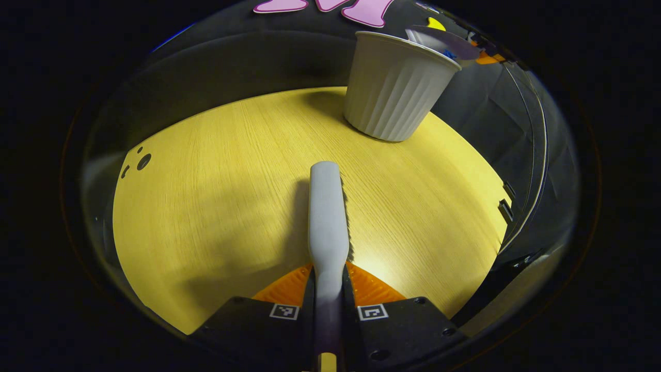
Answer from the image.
### How far are point x=408, y=148 and point x=425, y=241 from each other? In cm, please. Round it. Number only.
21

### Point x=300, y=77: how much farther than point x=433, y=236? In cm, please. Round it. Number only.
13

### is point x=469, y=180 nearer to camera compared to the broom
Return a boolean. (Use "none" if it's out of view.)
False

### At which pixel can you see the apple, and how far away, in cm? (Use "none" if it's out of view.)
none

